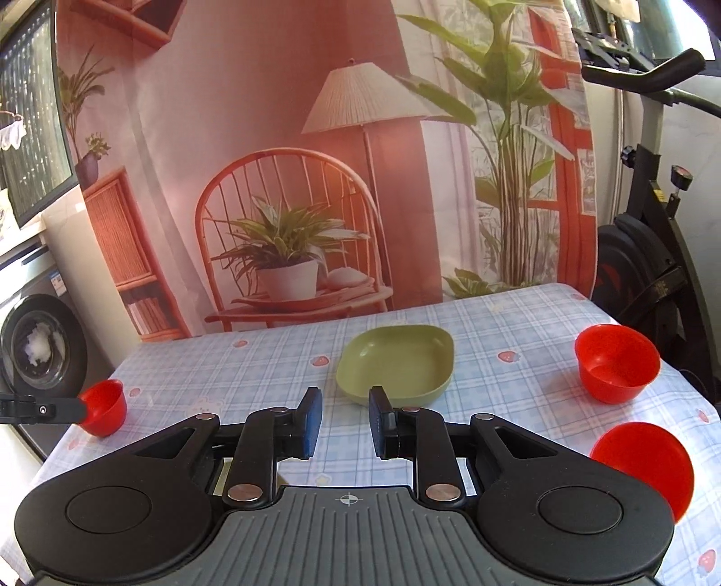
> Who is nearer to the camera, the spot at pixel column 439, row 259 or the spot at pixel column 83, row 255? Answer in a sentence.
The spot at pixel column 439, row 259 is in front.
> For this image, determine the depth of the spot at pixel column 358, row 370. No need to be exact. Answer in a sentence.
It's roughly 45 cm from the lens.
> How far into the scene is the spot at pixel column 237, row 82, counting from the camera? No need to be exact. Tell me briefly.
Roughly 53 cm.
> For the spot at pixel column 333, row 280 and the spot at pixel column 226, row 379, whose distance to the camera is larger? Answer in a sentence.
I'd go with the spot at pixel column 333, row 280.
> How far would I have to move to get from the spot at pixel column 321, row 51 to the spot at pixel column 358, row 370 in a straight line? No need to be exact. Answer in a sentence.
It's about 57 cm.
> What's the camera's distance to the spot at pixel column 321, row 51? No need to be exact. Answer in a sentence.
It's 49 cm away.
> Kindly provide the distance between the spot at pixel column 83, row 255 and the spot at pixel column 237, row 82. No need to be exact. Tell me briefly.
Somewhere around 110 cm.
